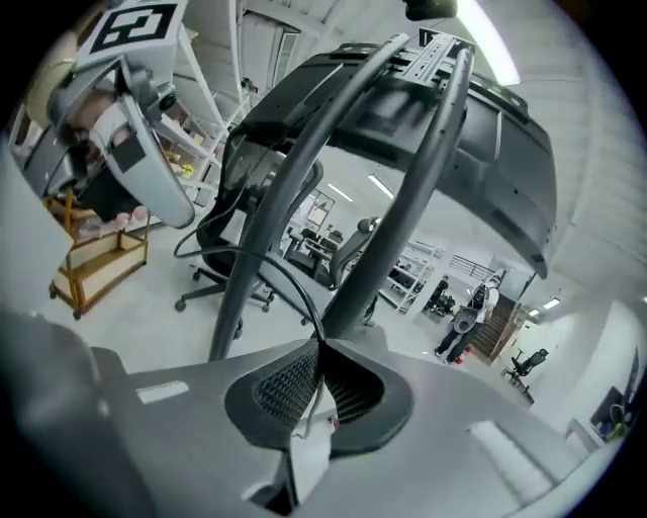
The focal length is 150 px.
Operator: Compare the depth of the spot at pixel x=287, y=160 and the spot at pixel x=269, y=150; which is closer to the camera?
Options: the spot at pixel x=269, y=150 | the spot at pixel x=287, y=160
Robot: the spot at pixel x=287, y=160
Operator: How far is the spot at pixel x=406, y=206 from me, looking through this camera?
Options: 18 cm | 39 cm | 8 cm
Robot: 18 cm
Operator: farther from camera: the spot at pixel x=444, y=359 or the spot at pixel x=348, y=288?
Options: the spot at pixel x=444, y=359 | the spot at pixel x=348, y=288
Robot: the spot at pixel x=444, y=359
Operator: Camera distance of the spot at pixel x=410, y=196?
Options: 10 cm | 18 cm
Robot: 18 cm
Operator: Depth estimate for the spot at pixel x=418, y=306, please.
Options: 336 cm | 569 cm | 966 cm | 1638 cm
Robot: 336 cm
